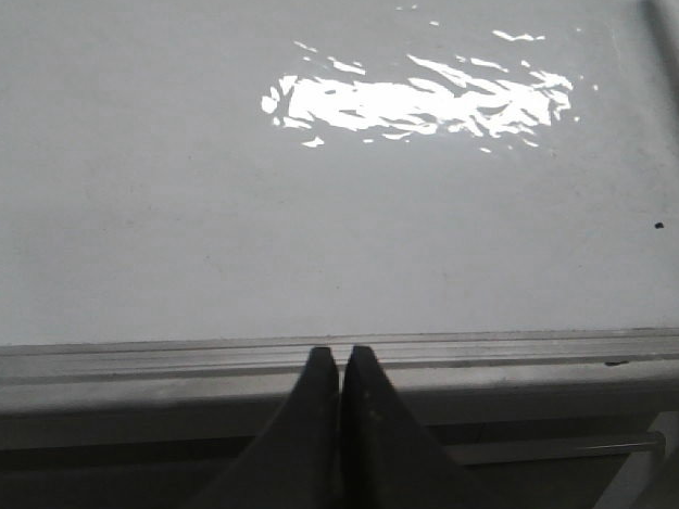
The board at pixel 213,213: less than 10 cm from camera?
No.
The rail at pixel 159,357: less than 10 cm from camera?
No.
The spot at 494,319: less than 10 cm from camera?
No.
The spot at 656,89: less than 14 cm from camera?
No.
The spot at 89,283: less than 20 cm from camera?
Yes.
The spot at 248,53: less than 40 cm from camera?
Yes.
